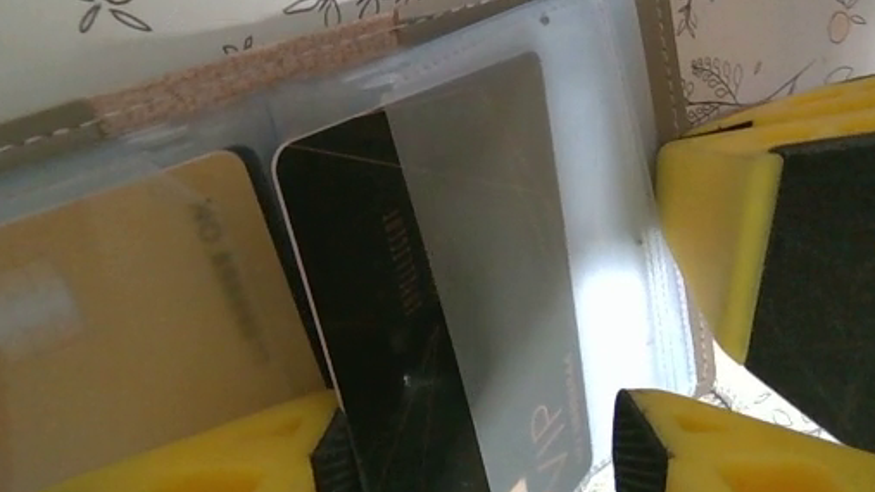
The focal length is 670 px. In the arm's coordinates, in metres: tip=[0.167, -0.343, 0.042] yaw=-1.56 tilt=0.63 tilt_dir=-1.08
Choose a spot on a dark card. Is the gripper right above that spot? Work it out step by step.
Dark card: at (440, 330)
Spot straight below the gripper: (451, 387)
Offset right in the picture ≈ -0.001 m
Offset up in the picture ≈ 0.010 m
Picture right, in the arm's axes = (cos(yaw), sin(yaw)) = (cos(-1.56), sin(-1.56)) = (0.011, -1.000)
Picture up, in the arm's axes = (-sin(yaw), cos(yaw)) = (1.000, 0.011)
Move = offset right * picture right + offset up * picture up = -0.001 * (0.011, -1.000) + 0.010 * (1.000, 0.011) = (0.010, 0.001) m
Target = tip + move = (0.167, -0.343) + (0.010, 0.001) = (0.177, -0.342) m
Length of the move = sqrt(0.010^2 + 0.001^2) = 0.010 m
Lined up (within 0.02 m)? 0.010 < 0.02, so yes
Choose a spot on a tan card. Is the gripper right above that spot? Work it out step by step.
Tan card: at (78, 330)
Spot straight below the gripper: (451, 387)
Offset right in the picture ≈ -0.048 m
Offset up in the picture ≈ 0.019 m
Picture right, in the arm's axes = (cos(yaw), sin(yaw)) = (cos(-1.56), sin(-1.56)) = (0.011, -1.000)
Picture up, in the arm's axes = (-sin(yaw), cos(yaw)) = (1.000, 0.011)
Move = offset right * picture right + offset up * picture up = -0.048 * (0.011, -1.000) + 0.019 * (1.000, 0.011) = (0.018, 0.048) m
Target = tip + move = (0.167, -0.343) + (0.018, 0.048) = (0.185, -0.295) m
Length of the move = sqrt(0.018^2 + 0.048^2) = 0.051 m
Lined up (within 0.02 m)? 0.051 >= 0.02, so no
